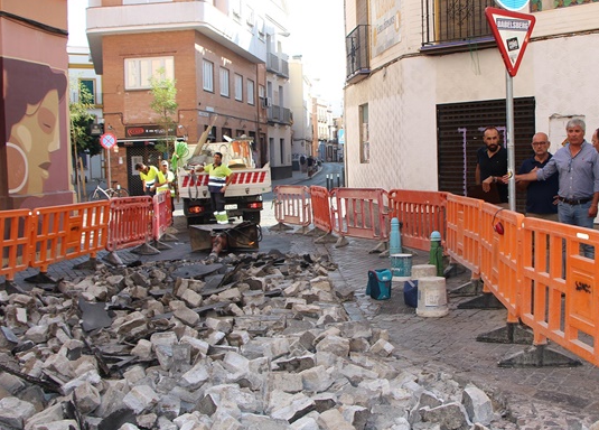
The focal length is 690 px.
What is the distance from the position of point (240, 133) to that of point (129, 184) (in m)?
9.69

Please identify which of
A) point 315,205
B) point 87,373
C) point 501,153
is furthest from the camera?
point 315,205

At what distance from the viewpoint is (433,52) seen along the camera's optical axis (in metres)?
14.2

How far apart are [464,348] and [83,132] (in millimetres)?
39147

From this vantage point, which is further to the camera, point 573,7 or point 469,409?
point 573,7

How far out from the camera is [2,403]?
4569mm

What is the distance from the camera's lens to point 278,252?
1178 centimetres

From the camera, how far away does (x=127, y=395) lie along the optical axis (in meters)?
4.60

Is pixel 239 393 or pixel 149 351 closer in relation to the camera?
pixel 239 393

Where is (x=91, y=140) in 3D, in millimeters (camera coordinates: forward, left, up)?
(47194, 13927, 5002)

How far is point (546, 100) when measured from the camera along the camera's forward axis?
1273cm

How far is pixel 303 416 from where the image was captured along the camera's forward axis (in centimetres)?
433

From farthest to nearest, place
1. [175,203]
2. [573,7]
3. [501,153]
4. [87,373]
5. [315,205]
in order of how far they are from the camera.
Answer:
1. [175,203]
2. [315,205]
3. [573,7]
4. [501,153]
5. [87,373]

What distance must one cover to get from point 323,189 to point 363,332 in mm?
9013

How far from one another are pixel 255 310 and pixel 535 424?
164 inches

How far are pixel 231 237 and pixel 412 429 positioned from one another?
9.51m

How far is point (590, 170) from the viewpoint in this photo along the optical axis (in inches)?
281

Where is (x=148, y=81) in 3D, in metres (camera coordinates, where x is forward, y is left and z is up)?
(35.11, 7.57, 6.72)

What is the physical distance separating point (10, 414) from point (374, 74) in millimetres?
14252

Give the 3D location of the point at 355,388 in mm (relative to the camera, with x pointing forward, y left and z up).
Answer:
(4797, -387, -1191)

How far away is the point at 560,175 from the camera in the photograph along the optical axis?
7.38 metres

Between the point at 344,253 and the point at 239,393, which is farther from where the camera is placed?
the point at 344,253

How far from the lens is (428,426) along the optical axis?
4156mm
